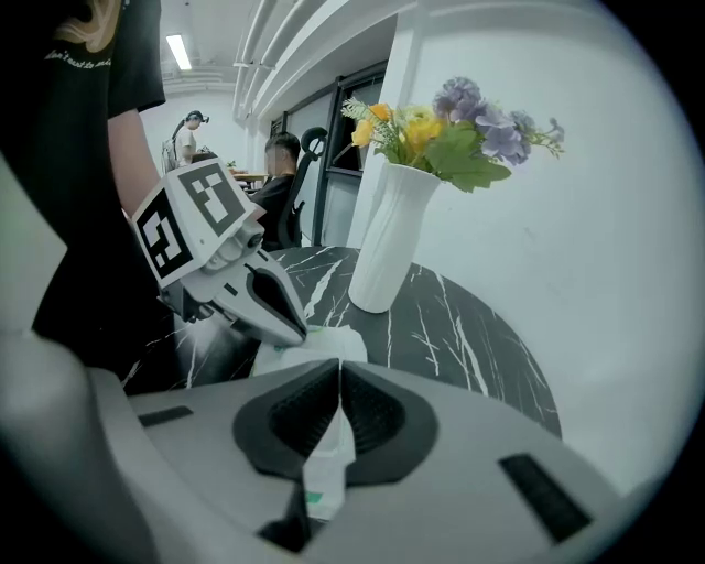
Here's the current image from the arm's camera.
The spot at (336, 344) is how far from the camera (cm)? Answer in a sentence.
From the viewpoint of this photo, the spot at (336, 344) is 18.3 centimetres away.
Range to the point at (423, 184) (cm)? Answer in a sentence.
In camera coordinates, the point at (423, 184) has a depth of 18.2 centimetres.
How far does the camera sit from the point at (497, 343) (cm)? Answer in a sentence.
The distance from the camera to the point at (497, 343) is 28.1 centimetres.
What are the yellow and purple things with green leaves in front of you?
A bunch of flowers
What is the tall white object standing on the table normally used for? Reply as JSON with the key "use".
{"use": "holding flowers"}
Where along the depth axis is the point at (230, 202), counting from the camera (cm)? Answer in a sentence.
The distance from the camera to the point at (230, 202) comes out to 11.5 centimetres.
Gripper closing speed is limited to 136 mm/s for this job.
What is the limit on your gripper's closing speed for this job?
My gripper's closing speed is limited to 136 mm/s.
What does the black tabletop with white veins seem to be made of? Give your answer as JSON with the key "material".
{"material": "marble or a marble-look surface"}
